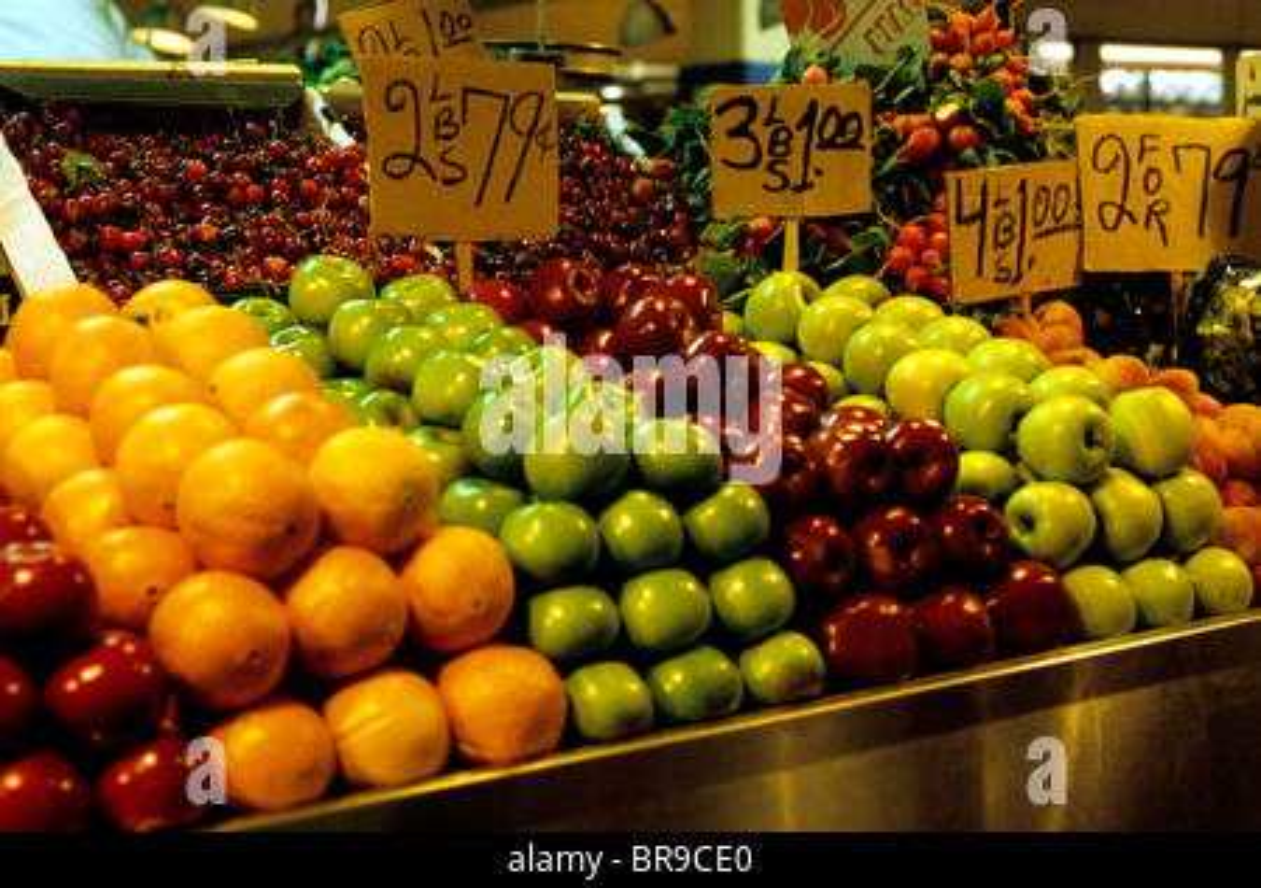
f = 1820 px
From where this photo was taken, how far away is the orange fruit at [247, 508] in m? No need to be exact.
1.1 m
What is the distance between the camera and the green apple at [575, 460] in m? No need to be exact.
1.2 m
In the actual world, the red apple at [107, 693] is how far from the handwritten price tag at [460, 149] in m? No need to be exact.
0.8 m
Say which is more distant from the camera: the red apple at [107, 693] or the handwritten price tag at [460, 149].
the handwritten price tag
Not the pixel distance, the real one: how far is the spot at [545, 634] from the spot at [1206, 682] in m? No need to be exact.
0.6 m
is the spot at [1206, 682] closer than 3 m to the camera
yes
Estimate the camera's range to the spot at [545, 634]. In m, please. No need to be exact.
1.2 m
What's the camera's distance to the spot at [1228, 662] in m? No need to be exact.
1.4 m
